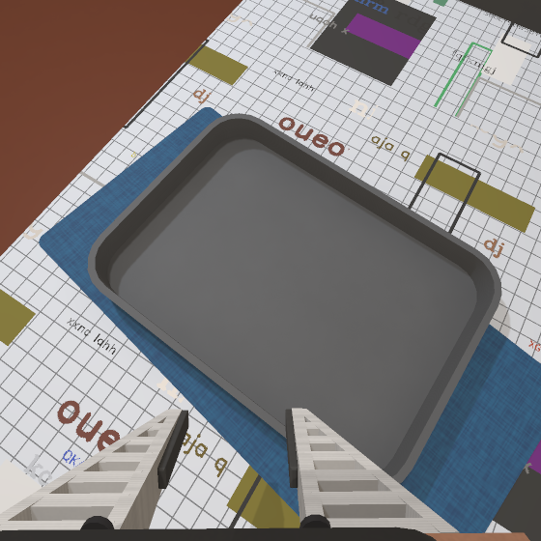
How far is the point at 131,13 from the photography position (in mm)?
1478

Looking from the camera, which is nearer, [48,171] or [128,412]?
[128,412]

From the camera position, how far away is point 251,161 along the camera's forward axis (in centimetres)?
34.2

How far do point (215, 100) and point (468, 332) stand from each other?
312 millimetres

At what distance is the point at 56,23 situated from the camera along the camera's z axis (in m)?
1.450

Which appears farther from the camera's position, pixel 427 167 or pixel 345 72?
pixel 345 72

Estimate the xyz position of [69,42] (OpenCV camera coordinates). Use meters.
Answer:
(-0.773, -0.877, 1.419)

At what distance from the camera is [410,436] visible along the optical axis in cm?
25.7

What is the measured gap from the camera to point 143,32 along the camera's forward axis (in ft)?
4.735

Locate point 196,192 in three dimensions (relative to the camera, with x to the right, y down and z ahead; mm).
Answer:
(-66, -69, 330)

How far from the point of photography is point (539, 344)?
294mm

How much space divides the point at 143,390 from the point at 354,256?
0.198 m

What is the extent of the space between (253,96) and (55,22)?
157.5cm

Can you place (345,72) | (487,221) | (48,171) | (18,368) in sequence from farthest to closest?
(48,171)
(345,72)
(487,221)
(18,368)

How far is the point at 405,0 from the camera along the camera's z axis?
425 mm

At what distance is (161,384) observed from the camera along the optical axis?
27.8 centimetres

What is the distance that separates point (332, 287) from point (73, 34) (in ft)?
5.492
